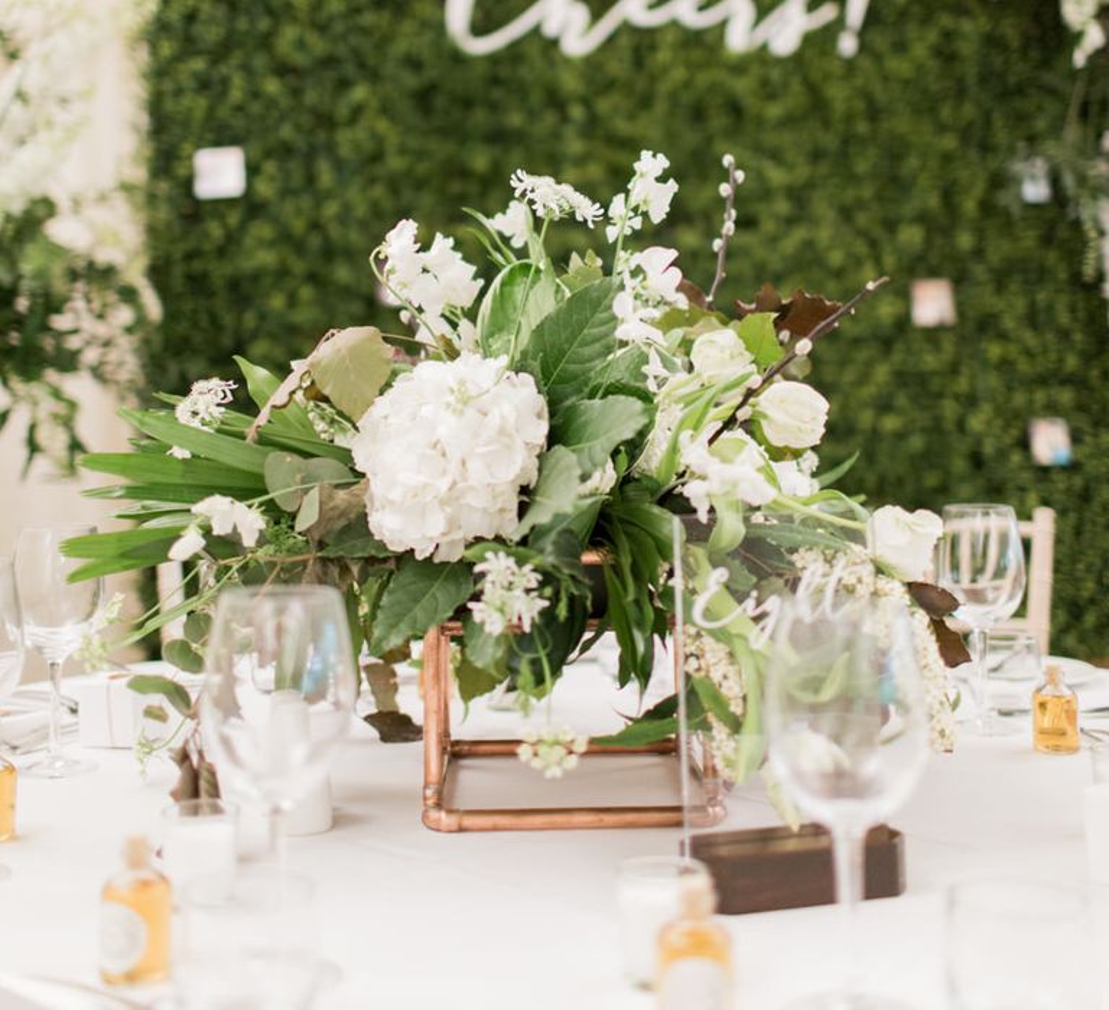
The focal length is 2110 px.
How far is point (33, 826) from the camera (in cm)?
145.4
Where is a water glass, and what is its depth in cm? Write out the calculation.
Position in the image: (1020, 947)
Opposite edges: (947, 931), (1096, 963)
Size in the image = √((1096 - 947)² + (963 - 931)²) = 152 px
True size ≈ 7.4 cm
Depth = focal length × true size / size in the image = 2110 × 7.4 / 152 = 102.7 cm
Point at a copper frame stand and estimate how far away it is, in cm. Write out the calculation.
Position in the image: (523, 818)
Opposite edges: (425, 732), (711, 824)
Size in the image = √((711 - 425)² + (824 - 732)²) = 300 px
True size ≈ 20.7 cm
Depth = focal length × true size / size in the image = 2110 × 20.7 / 300 = 145.6 cm
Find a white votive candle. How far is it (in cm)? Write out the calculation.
Position in the image: (650, 908)
Opposite edges: (628, 980), (664, 856)
Size in the image = √((664 - 628)² + (980 - 856)²) = 129 px
True size ≈ 7.0 cm
Depth = focal length × true size / size in the image = 2110 × 7.0 / 129 = 114.5 cm
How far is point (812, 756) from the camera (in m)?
1.082
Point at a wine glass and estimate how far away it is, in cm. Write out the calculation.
Position in the image: (846, 733)
Opposite edges: (844, 598), (852, 1007)
Size in the image = √((852 - 844)² + (1007 - 598)²) = 409 px
True size ≈ 21.0 cm
Depth = focal length × true size / size in the image = 2110 × 21.0 / 409 = 108.3 cm
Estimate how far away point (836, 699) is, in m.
1.077
